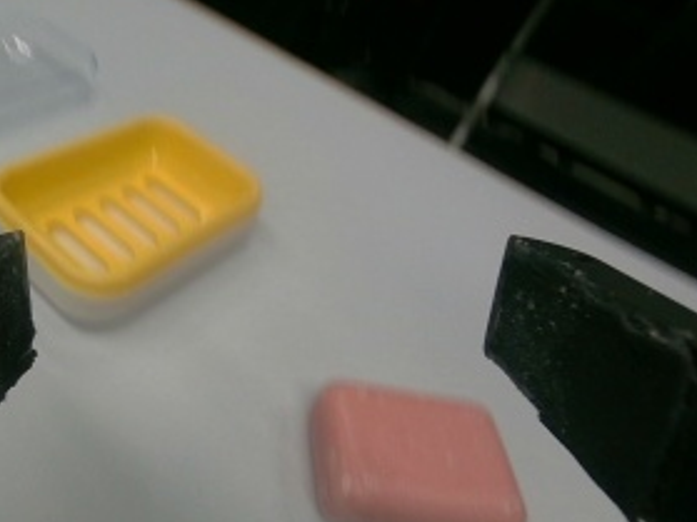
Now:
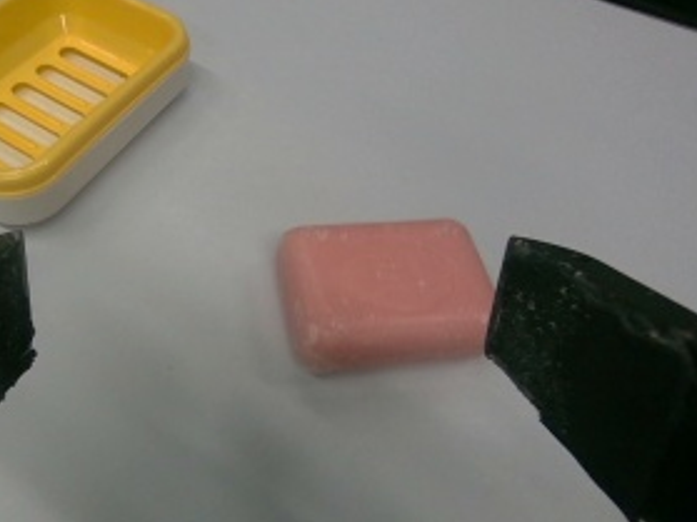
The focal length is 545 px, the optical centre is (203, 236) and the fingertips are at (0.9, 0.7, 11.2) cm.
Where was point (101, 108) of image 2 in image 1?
[174, 237]
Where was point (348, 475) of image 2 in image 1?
out of view
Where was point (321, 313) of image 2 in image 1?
[354, 467]
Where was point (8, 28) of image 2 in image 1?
[110, 153]
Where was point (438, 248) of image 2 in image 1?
[466, 430]
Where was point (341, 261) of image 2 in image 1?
[376, 420]
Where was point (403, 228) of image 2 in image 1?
[435, 403]
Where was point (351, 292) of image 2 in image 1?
[384, 453]
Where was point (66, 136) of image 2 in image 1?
[139, 254]
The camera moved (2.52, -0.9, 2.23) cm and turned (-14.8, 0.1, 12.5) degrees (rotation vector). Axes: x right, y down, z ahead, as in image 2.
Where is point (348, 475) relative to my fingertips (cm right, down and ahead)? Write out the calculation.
In image 1: out of view, so can't triangulate
Estimated depth ≈ 18.7 cm
Right of the camera = (x - centre x) * depth / focal length = (348 - 203) * 18.7 / 545 = 5.0 cm
Down from the camera = (y - centre y) * depth / focal length = (475 - 236) * 18.7 / 545 = 8.2 cm
From the fingertips = (right, down, depth) - fingertips = (5.0, 8.2, 18.7) - (0.9, 0.7, 11.2) = (4.1, 7.5, 7.5) cm
Between the fingers? no
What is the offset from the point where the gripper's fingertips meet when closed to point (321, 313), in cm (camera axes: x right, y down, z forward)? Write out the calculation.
In image 1: (354, 467)
Lens distortion: small
Corrected for the turn = (354, 467) rotated by (14.8, -0.1, -12.5) degrees = (372, 281)
Parallax in x = 372 - 321 = 51 px
Pixels from centre = 372 - 203 = 169 px
Depth = (focal length * move right - pixels from centre * move ahead) / parallax = (545 * 2.52 - 169 * 2.23) / 51 = (1373.4 - 376.87) / 51 = 996.53 / 51 = 19.5 cm
Right of the camera = (x - centre x) * depth / focal length = (321 - 203) * 19.5 / 545 = 4.2 cm
Down from the camera = (y - centre y) * depth / focal length = (313 - 236) * 19.5 / 545 = 2.8 cm
From the fingertips = (right, down, depth) - fingertips = (4.2, 2.8, 19.5) - (0.9, 0.7, 11.2) = (3.3, 2.1, 8.3) cm
Between the fingers? no
